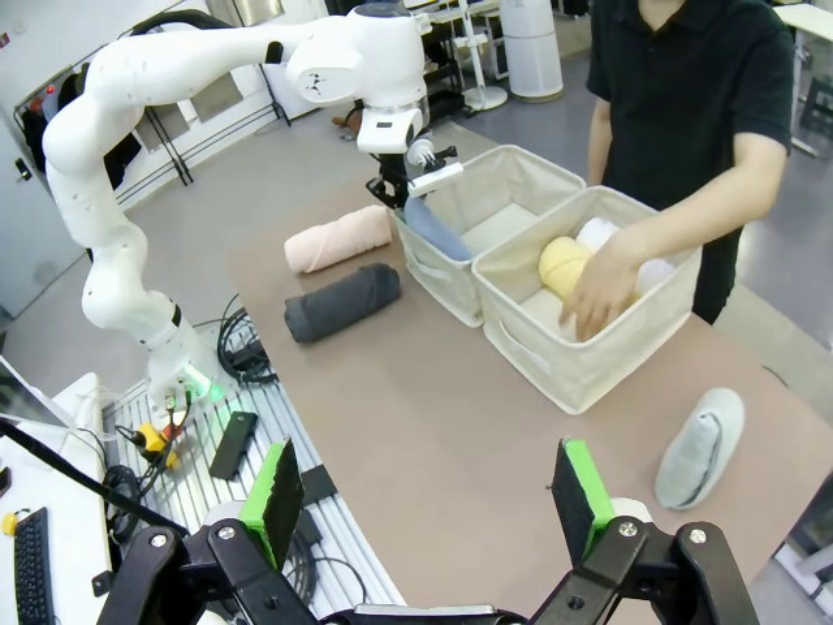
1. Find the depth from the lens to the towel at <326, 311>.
About 78.3 centimetres
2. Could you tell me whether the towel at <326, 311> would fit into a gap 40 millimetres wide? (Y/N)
N
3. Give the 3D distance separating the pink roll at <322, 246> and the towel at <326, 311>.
About 18.5 centimetres
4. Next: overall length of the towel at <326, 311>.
About 20.8 centimetres
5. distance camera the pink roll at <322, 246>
About 90.9 centimetres
